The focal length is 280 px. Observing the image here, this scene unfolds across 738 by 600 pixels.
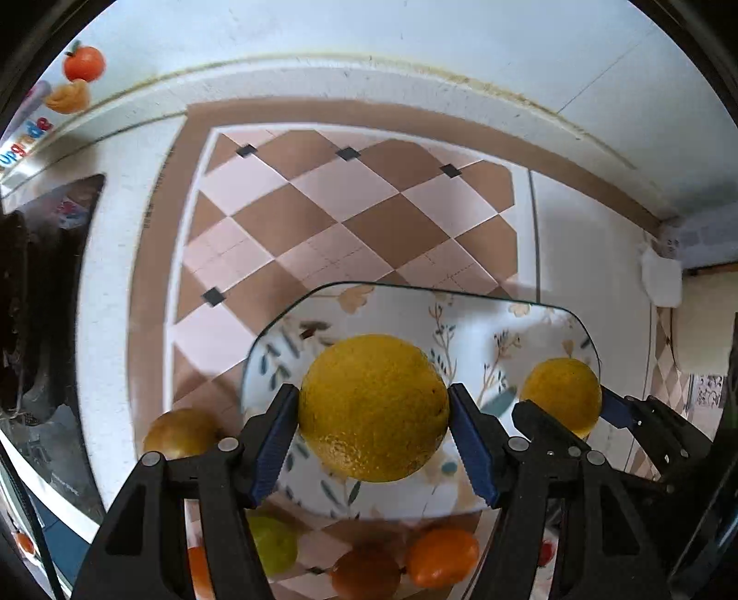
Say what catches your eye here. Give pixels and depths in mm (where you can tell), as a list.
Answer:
- round yellow citrus (374,409): 90 mm
- green fruit (272,545): 136 mm
- black stove (28,323)
- brownish apple (180,432): 126 mm
- flower-patterned plate (415,291): 166 mm

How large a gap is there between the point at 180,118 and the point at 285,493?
0.33 meters

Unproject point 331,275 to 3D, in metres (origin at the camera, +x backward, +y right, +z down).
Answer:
(-0.188, -0.026, -0.025)

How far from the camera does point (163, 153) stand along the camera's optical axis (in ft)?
0.57

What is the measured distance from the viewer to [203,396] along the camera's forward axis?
17.3 centimetres

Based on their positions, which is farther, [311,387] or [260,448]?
[311,387]

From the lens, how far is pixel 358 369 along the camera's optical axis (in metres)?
0.10

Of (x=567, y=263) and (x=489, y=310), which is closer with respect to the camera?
(x=489, y=310)

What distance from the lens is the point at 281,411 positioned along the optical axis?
92 mm

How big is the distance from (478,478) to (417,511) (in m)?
0.13

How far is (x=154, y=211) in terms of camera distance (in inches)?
6.80

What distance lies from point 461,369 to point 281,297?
5.26 inches

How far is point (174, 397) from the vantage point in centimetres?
17.0

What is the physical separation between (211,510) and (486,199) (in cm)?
24.8

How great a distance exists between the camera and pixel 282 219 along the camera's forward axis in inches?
7.30

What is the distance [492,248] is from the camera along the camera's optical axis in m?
0.20

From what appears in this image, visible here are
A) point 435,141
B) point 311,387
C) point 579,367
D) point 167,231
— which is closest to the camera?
point 311,387

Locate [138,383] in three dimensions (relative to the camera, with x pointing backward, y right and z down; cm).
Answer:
(-16.6, -18.7, 5.7)
